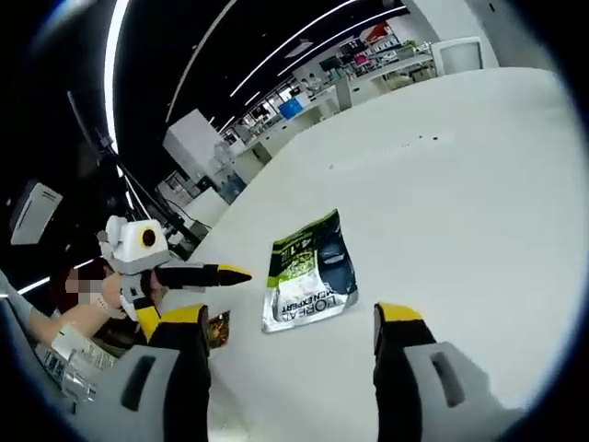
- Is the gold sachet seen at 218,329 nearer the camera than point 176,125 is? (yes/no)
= yes
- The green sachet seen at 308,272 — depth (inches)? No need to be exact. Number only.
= 9
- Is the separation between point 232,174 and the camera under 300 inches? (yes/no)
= yes
